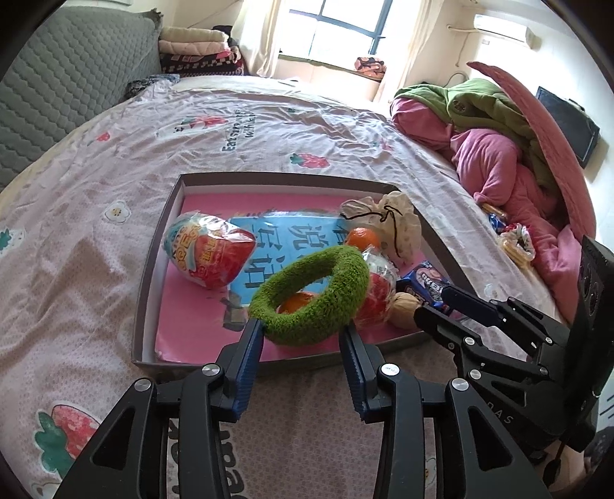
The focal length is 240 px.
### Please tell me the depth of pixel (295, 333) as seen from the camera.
0.108 m

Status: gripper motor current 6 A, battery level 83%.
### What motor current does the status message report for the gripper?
The gripper motor current is 6 A.

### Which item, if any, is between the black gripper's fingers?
A green, fuzzy ring is at the tips of the gripper's fingers.

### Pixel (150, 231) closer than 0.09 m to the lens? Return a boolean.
false

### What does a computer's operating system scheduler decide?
It decides which process or thread runs on the processor and when.

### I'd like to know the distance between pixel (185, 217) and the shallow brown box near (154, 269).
0.050 m

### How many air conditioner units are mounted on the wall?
There is one air conditioner unit on the wall.

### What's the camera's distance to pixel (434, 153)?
0.718 m

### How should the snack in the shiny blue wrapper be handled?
Pick it up with a light grip so the wrapper doesn't tear and the contents aren't crushed.

